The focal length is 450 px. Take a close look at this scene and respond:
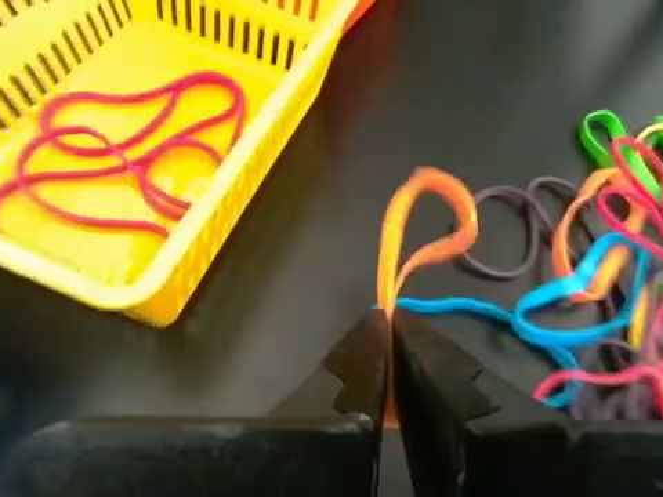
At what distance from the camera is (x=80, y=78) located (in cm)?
18.7

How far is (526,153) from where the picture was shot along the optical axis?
212 mm

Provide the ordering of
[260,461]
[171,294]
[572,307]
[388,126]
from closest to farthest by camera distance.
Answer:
[260,461]
[171,294]
[572,307]
[388,126]

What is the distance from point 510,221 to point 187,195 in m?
0.133

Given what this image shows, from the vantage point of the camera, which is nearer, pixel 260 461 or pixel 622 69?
pixel 260 461

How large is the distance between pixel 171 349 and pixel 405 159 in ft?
0.406

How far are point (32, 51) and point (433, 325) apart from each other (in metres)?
0.177

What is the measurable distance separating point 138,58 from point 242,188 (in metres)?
0.104

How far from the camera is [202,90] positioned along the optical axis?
19.6cm

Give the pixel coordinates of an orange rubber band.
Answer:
(426,236)

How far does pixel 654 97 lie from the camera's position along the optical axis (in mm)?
251

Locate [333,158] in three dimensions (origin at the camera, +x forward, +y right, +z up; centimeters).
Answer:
(19.4, 0.1, 3.9)

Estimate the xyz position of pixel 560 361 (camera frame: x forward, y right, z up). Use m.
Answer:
(0.157, 0.082, -0.041)

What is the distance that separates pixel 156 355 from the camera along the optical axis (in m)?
0.143

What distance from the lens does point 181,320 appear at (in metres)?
0.150

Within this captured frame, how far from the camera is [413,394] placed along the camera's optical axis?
0.079 metres

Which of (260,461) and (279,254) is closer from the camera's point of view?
(260,461)

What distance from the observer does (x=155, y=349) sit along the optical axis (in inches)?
5.67

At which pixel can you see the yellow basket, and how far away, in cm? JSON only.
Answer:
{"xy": [108, 152], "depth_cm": 17.1}
